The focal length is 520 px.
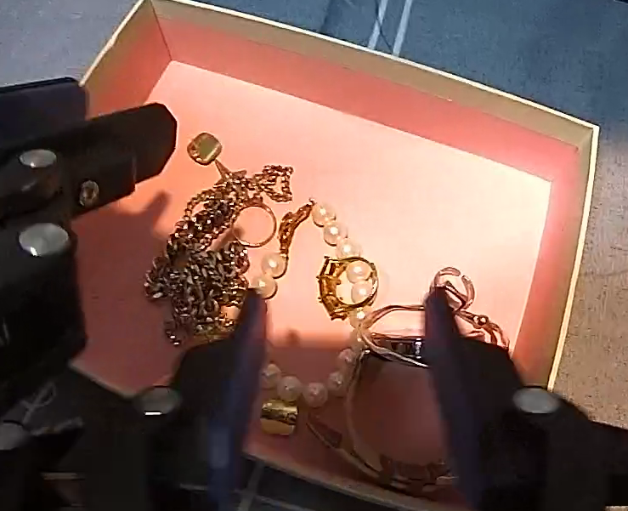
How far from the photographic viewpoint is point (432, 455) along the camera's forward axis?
182 millimetres

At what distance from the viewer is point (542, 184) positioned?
21.5 cm

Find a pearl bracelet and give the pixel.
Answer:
(336, 230)

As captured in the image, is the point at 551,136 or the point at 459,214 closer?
the point at 551,136

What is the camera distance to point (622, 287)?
0.195 meters

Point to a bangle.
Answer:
(393, 346)

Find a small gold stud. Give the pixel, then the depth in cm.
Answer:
[205,147], 22.5 cm

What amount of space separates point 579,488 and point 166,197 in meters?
0.197

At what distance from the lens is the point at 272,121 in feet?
0.752

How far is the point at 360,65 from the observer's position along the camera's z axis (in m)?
0.192

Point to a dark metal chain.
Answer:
(209,245)

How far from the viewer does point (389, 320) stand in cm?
20.1

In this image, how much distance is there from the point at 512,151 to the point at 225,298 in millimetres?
133

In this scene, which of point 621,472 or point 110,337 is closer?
point 621,472

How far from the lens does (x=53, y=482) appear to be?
0.233 ft

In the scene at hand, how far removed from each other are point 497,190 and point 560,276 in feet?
0.200

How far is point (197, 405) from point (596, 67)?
24.8 cm

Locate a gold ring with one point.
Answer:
(339, 285)

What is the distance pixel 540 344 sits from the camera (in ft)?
0.547

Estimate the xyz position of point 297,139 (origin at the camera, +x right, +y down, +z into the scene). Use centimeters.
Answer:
(-0.7, -5.1, 22.6)

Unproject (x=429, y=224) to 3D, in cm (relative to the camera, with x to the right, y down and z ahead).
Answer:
(4.8, -1.2, 21.2)

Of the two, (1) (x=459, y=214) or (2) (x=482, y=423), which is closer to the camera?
(2) (x=482, y=423)
